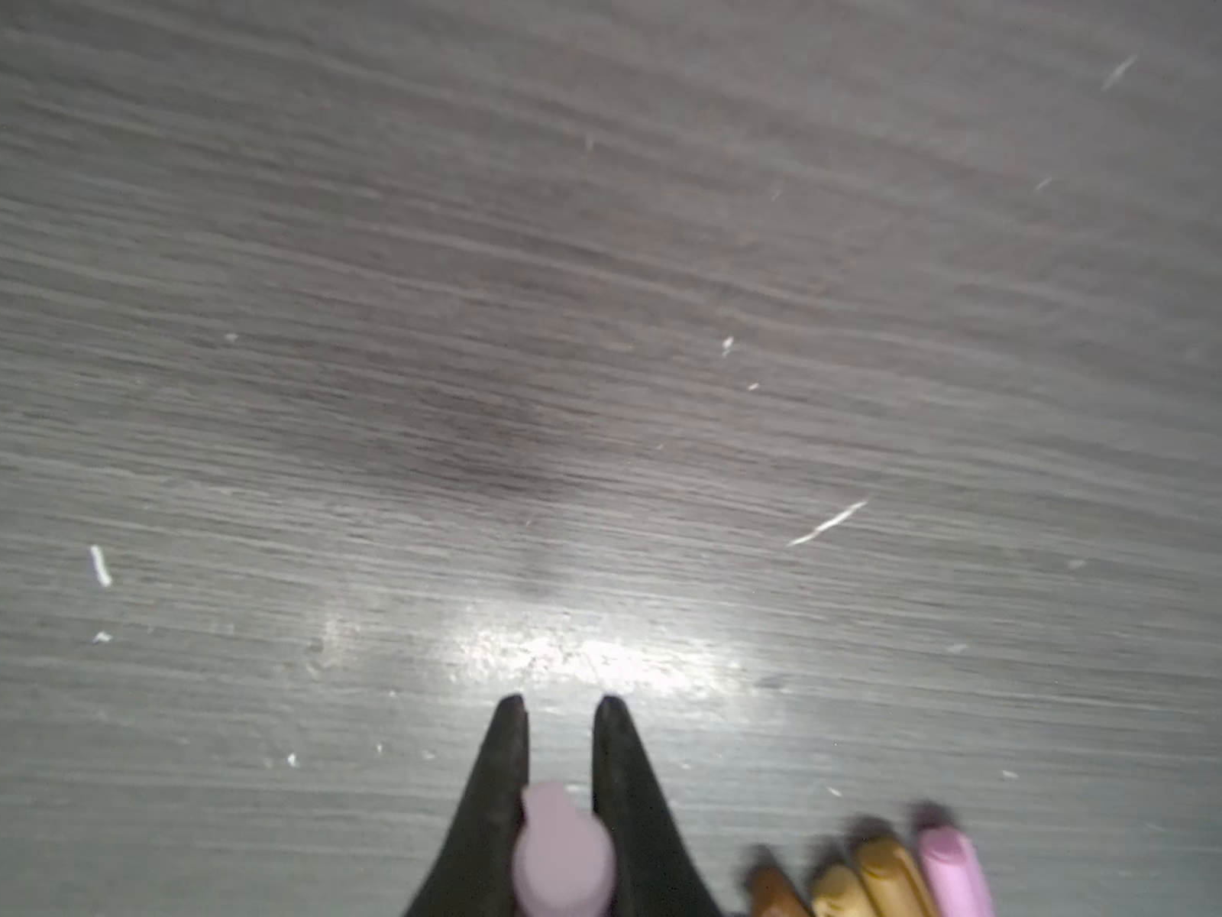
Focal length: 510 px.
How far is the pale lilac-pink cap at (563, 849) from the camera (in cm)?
6.2
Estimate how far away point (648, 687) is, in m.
0.147
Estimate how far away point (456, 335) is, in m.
0.122
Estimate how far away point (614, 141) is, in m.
0.117
